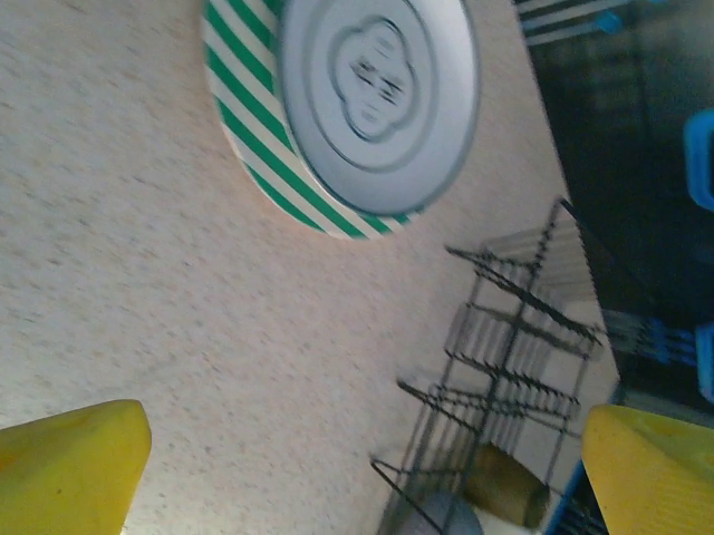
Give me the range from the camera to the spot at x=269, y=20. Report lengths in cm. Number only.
26.8
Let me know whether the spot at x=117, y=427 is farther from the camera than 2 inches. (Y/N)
Y
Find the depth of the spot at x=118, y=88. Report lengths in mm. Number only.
240
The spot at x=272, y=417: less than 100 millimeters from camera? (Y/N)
N
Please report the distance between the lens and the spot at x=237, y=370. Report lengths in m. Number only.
0.319
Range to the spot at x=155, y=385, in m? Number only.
0.282
